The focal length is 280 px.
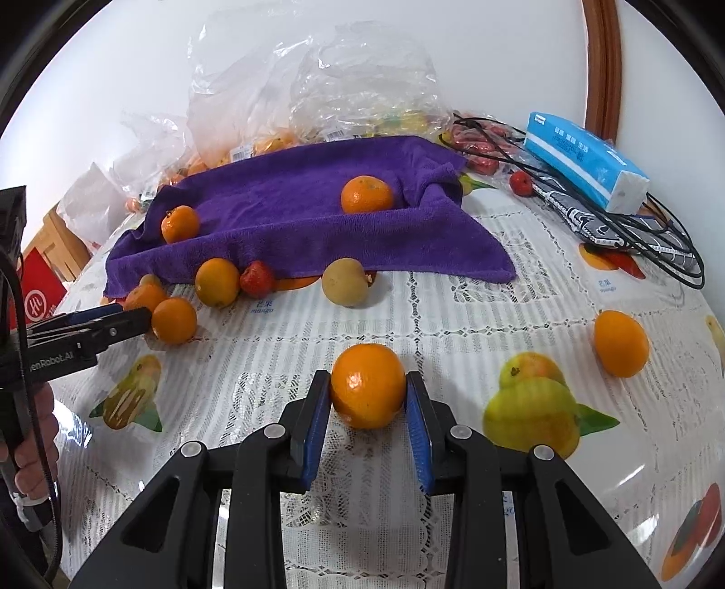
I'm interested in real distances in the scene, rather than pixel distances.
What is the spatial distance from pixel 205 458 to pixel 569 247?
0.26 m

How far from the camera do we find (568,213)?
0.20 metres

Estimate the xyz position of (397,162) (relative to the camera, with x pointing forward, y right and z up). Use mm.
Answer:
(291, 34, 169)

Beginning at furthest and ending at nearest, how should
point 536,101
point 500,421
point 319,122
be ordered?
point 536,101, point 319,122, point 500,421

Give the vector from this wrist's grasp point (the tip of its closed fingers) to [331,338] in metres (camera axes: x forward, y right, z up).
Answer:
(0.024, -0.021, 0.020)

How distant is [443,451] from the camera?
0.07 metres

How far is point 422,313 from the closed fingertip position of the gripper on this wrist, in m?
0.05

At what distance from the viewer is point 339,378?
108 mm

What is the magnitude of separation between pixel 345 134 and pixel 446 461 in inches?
14.56

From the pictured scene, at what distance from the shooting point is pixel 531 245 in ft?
0.62

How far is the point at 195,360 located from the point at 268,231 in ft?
0.32

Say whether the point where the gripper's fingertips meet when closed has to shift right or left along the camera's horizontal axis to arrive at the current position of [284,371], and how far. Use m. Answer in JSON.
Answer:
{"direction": "left", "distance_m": 0.045}

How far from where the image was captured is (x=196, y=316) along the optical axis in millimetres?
164

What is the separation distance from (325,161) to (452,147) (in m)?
0.16

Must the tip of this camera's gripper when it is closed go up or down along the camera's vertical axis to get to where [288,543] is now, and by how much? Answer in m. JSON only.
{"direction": "down", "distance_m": 0.059}

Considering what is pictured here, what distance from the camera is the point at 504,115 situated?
38.4cm

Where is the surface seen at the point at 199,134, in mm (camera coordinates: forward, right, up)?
(289, -242, 250)

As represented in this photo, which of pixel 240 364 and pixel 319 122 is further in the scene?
pixel 319 122

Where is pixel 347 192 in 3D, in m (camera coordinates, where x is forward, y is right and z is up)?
(0.205, -0.016, 0.091)

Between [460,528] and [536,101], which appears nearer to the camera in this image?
[460,528]

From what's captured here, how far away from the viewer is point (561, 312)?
14.4cm

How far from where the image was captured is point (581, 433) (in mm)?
94

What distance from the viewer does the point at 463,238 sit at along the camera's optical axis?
0.16 m

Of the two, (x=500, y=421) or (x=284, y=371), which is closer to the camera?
(x=500, y=421)

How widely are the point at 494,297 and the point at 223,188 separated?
0.36 metres

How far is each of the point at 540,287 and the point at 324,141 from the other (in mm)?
322

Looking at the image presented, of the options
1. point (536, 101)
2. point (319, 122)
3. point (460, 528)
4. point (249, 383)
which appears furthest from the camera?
point (536, 101)
